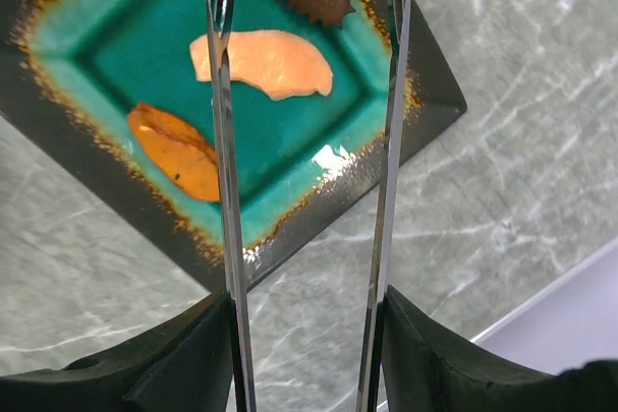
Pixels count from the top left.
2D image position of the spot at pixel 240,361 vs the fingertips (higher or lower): Lower.
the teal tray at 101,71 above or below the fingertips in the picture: Above.
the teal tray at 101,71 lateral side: Left.
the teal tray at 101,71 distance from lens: 21.3 centimeters.
